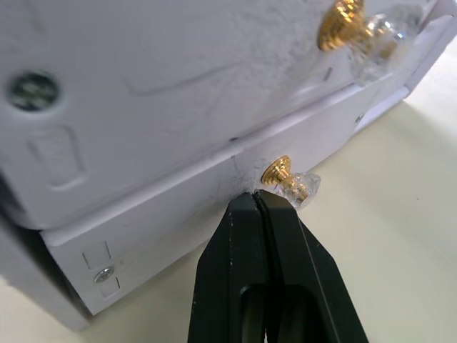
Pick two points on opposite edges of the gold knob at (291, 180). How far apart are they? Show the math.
Real size ≈ 1.8 cm
Edge pixels: (271, 165), (313, 196)
Size in the image = √((313 - 271)² + (196 - 165)²) = 52 px
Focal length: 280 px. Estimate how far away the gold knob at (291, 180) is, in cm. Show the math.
Depth = focal length · real size / size in the image = 280 · 1.8 / 52 = 9.7 cm
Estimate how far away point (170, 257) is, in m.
0.094
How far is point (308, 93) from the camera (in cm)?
8.1
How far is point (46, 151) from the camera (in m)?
0.042
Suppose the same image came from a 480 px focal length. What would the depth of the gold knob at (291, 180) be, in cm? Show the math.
Depth = focal length · real size / size in the image = 480 · 1.8 / 52 = 16.6 cm
